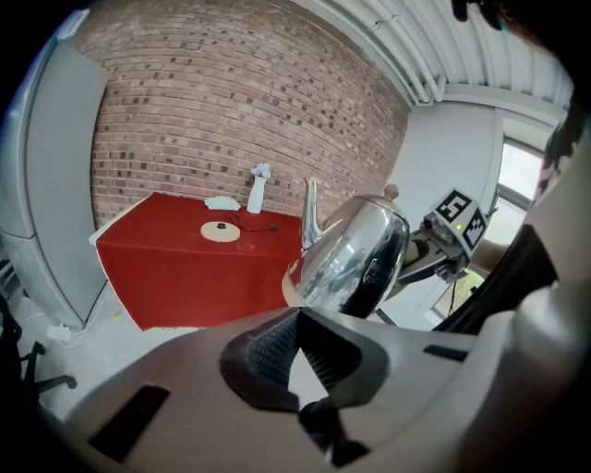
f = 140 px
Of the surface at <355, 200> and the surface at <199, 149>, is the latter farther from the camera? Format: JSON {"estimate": true}
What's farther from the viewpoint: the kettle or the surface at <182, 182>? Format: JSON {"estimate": "surface at <182, 182>"}
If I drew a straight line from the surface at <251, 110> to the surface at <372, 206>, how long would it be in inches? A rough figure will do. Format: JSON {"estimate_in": 40}
